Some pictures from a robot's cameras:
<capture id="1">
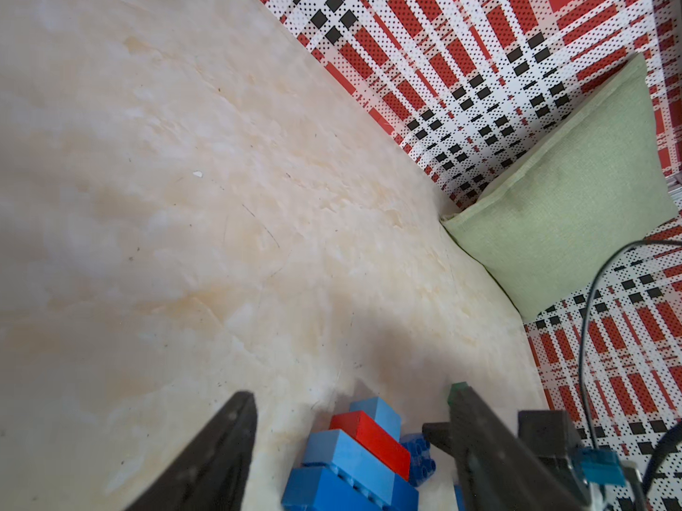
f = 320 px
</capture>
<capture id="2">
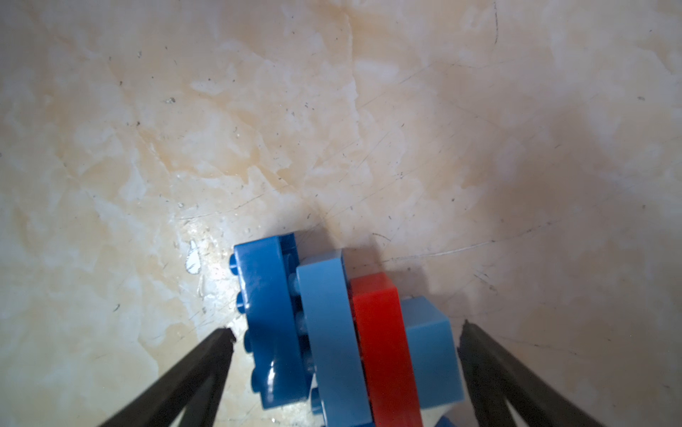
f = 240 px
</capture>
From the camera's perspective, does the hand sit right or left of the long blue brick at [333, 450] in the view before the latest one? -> right
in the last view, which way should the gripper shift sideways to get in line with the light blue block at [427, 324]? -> right
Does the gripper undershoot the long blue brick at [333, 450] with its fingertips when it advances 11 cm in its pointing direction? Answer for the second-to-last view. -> no
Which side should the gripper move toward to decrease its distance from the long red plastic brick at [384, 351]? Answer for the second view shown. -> right
